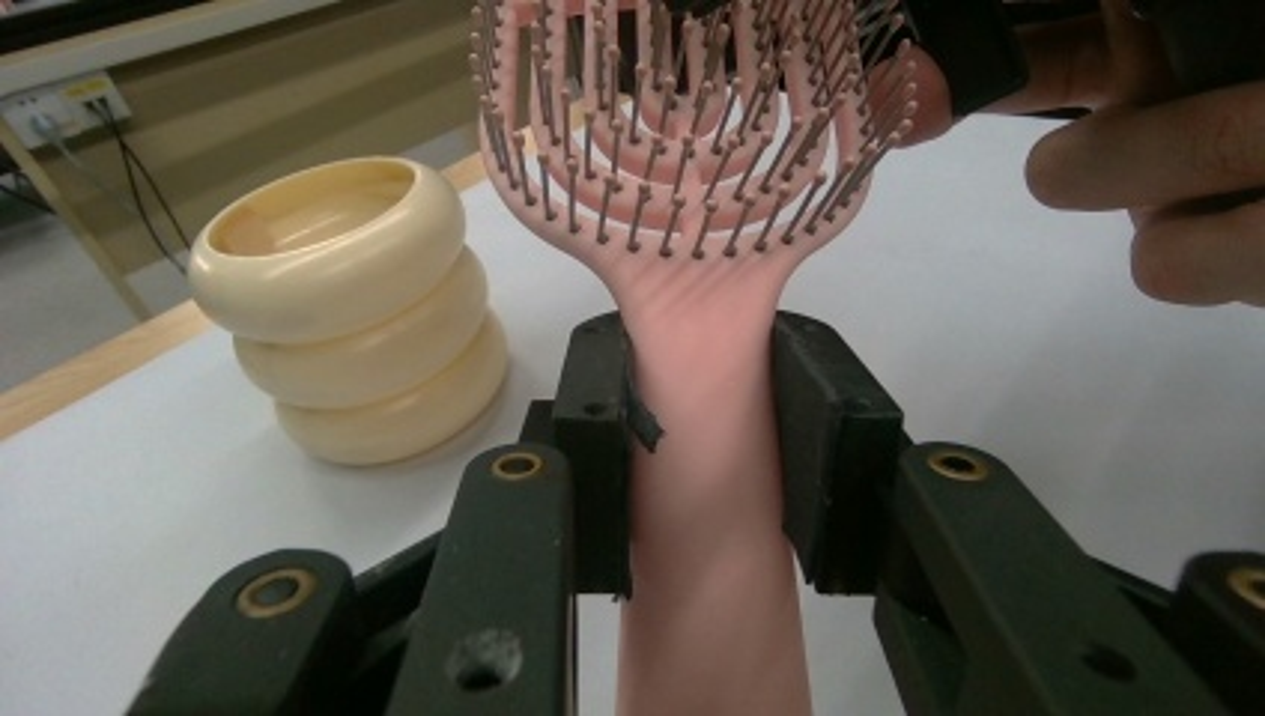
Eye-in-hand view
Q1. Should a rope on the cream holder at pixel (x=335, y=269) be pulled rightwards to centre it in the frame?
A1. Yes

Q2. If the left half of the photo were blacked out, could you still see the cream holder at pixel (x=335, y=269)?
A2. No

